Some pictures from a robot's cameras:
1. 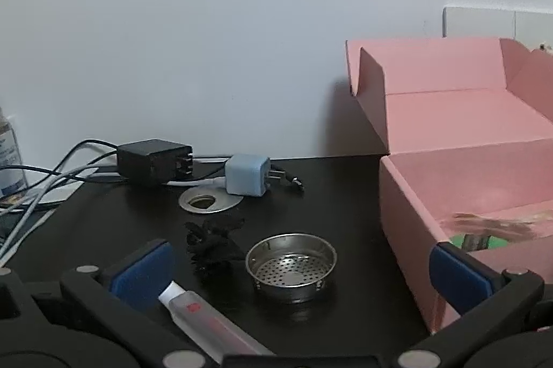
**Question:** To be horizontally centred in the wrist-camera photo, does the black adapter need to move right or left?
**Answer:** right

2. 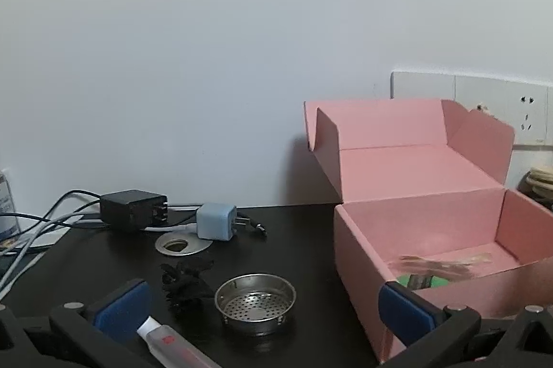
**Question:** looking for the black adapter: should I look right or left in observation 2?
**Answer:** left

